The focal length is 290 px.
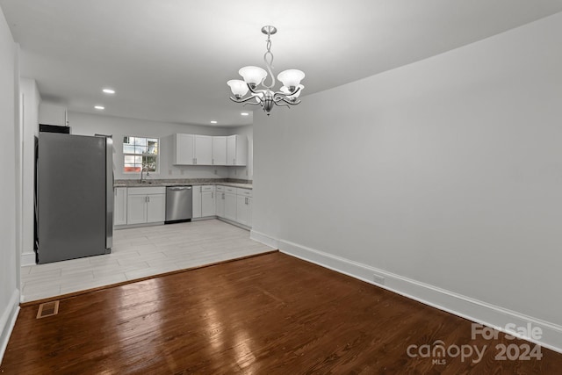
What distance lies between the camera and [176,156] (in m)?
6.86

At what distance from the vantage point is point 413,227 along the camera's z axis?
296 centimetres

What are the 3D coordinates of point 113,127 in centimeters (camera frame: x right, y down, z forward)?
(-360, -129, 623)

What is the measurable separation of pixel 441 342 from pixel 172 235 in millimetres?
4627

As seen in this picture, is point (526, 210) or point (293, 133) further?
point (293, 133)

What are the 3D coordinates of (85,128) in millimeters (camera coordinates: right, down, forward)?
(-3986, -1200, 5902)

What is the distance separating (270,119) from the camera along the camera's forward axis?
15.7ft

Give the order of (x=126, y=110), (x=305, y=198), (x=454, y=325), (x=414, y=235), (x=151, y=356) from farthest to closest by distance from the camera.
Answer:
(x=126, y=110) > (x=305, y=198) > (x=414, y=235) > (x=454, y=325) > (x=151, y=356)

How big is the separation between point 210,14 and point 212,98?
247 centimetres

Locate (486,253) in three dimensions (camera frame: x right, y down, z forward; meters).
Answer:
(1.75, 0.56, 2.46)

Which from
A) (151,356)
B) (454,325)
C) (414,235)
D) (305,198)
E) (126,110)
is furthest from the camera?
(126,110)

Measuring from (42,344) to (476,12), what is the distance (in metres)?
3.90

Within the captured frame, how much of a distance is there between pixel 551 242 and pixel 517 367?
3.03 feet

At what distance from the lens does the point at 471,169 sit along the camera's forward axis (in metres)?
2.53

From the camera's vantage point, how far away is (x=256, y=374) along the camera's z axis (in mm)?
1841

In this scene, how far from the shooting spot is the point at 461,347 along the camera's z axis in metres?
2.15

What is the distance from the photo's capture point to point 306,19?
6.92 feet

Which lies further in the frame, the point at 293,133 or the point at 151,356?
the point at 293,133

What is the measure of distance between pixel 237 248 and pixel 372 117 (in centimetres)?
284

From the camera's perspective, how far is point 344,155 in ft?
11.8

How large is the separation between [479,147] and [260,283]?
2556 mm

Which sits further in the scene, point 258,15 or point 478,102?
point 478,102

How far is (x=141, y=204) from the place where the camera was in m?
6.19
